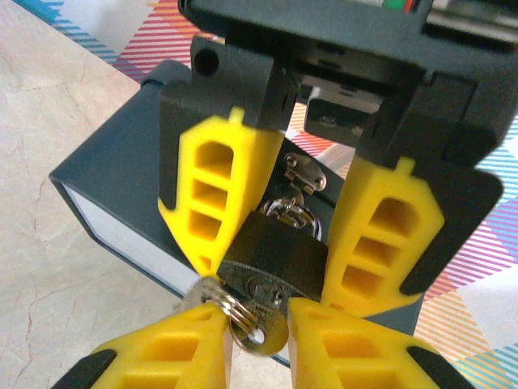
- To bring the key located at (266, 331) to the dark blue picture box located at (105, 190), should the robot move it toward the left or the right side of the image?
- left
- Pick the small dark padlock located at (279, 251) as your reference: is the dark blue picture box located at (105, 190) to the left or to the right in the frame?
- left
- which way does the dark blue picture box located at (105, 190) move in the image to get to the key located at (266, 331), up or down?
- down
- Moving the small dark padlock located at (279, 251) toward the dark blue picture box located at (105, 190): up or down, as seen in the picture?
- up
